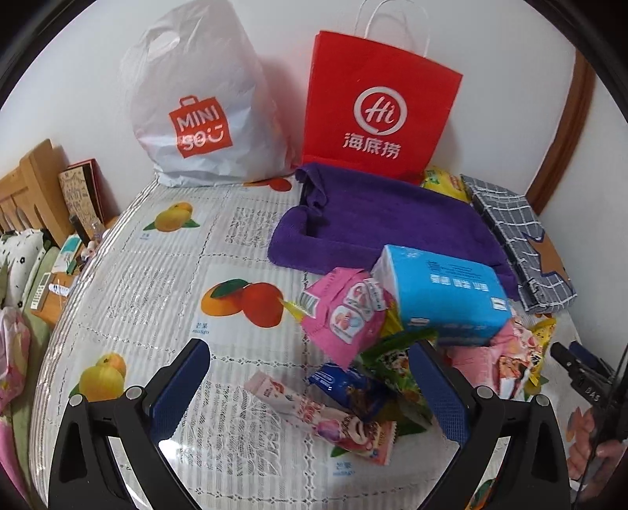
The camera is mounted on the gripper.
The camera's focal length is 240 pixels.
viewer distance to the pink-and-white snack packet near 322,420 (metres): 0.143
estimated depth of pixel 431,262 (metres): 0.215
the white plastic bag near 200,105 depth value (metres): 0.251
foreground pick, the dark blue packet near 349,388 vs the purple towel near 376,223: dark blue packet
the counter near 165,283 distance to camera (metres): 0.230
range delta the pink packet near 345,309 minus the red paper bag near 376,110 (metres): -0.140
